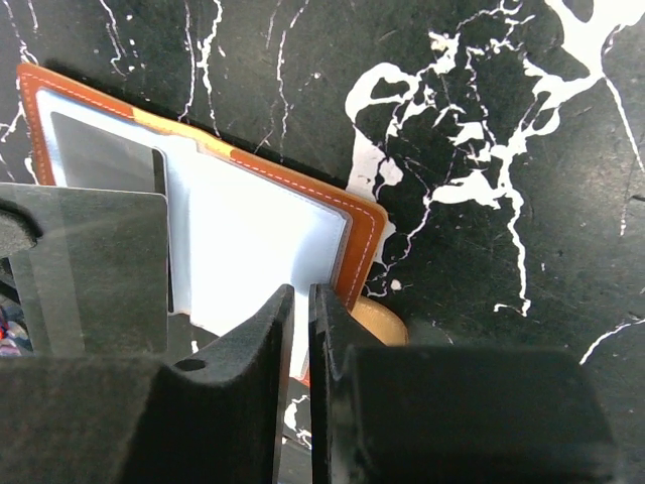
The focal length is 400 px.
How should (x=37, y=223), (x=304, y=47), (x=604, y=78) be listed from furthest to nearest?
(x=37, y=223) > (x=304, y=47) > (x=604, y=78)

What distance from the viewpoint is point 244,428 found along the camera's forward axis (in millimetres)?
60

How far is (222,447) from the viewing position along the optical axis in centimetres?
5.7

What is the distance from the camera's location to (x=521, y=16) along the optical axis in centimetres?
8.9

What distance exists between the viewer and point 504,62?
0.312 ft

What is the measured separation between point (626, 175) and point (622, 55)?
28 mm

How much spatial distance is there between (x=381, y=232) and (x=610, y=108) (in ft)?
0.22

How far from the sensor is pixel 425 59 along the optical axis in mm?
102

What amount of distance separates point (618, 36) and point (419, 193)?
0.190 ft

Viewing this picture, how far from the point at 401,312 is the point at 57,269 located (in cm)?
12.8

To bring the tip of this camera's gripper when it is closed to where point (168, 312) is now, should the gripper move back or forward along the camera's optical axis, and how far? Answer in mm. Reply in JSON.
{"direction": "forward", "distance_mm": 39}

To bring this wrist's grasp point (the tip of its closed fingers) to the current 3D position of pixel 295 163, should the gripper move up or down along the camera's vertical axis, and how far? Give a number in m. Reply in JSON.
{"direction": "up", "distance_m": 0.044}

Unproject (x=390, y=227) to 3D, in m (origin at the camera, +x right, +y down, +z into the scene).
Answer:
(0.022, -0.006, 0.133)

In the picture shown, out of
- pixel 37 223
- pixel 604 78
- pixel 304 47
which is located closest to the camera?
pixel 604 78

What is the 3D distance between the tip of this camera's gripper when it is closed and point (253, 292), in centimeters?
2.7

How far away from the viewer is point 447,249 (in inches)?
5.04

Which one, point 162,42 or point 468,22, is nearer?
point 468,22

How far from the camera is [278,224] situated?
0.465 ft

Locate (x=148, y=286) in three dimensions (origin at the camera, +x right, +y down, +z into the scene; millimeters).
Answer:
(-71, 17, 161)

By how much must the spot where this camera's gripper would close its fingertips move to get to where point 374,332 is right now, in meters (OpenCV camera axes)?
(0.028, 0.016, 0.001)

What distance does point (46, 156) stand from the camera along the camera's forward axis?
171mm

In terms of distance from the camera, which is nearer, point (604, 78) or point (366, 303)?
point (604, 78)

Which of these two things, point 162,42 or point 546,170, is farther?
point 162,42

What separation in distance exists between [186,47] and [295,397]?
0.17 m

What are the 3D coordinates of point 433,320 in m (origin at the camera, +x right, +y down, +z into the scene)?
(0.041, 0.027, 0.146)

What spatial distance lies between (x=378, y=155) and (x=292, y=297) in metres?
0.06

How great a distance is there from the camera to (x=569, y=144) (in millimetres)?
99
